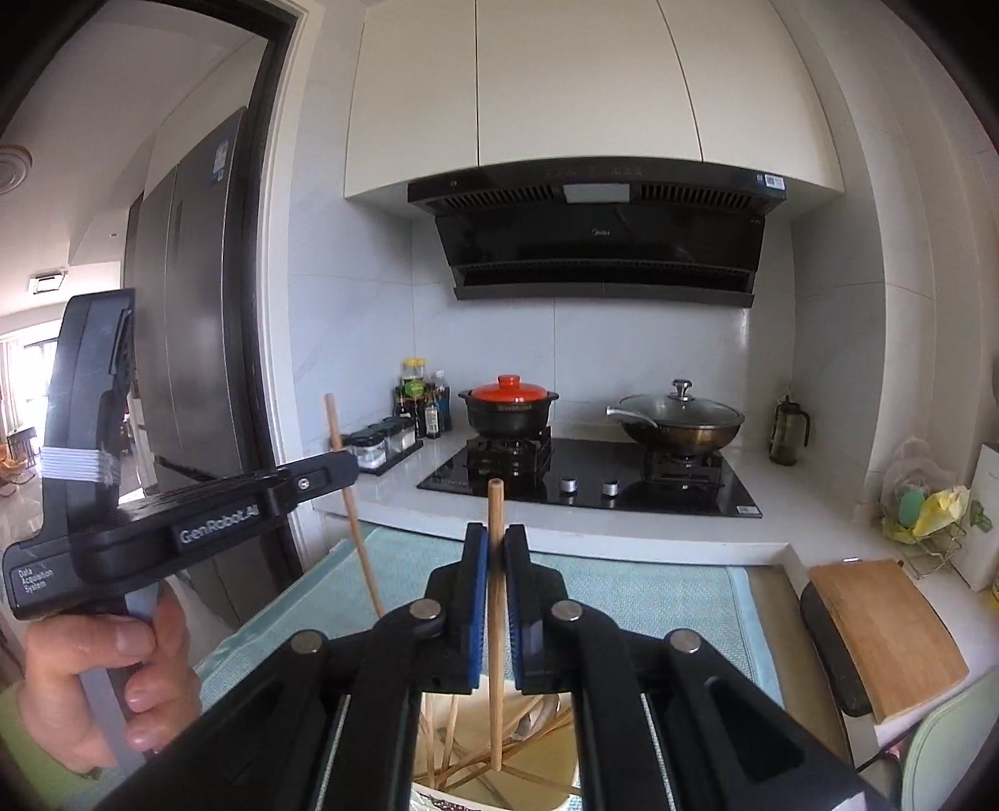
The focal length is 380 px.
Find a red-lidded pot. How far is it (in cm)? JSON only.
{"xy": [504, 409], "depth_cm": 89.6}
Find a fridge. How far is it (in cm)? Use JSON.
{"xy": [192, 274], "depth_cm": 75.2}
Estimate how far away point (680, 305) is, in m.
1.003
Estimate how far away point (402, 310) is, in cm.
118.8
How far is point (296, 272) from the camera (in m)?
0.732
